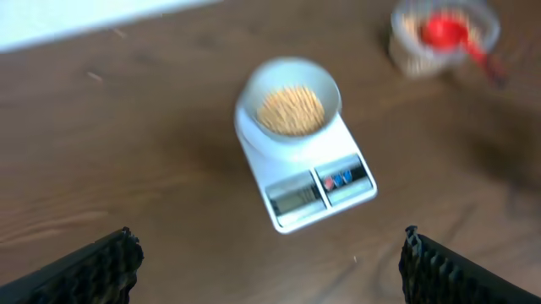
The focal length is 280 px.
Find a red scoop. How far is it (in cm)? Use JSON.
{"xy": [444, 34], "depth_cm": 42.8}
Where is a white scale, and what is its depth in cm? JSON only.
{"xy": [313, 176], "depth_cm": 37.3}
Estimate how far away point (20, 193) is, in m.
0.368
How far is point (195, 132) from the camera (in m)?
0.414
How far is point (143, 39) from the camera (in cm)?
48.3
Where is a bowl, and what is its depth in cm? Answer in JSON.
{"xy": [286, 72], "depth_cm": 37.6}
